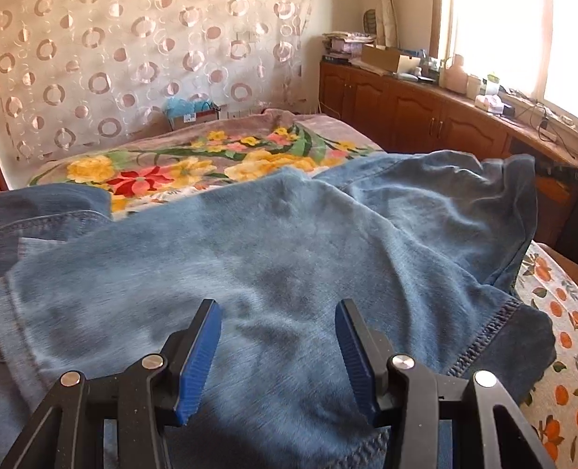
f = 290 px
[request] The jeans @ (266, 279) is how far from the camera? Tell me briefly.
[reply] The jeans @ (266, 279) sits 18.4 centimeters from the camera.
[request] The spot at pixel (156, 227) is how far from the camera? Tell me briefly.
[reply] The spot at pixel (156, 227) sits 18.7 centimeters from the camera.
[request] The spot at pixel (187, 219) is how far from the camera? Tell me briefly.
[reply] The spot at pixel (187, 219) sits 20.5 centimeters from the camera.
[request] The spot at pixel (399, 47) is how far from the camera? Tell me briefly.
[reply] The spot at pixel (399, 47) sits 157.9 centimeters from the camera.
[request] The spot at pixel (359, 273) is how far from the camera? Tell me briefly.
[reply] The spot at pixel (359, 273) sits 18.8 centimeters from the camera.
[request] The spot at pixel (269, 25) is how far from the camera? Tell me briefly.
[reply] The spot at pixel (269, 25) sits 155.9 centimeters from the camera.
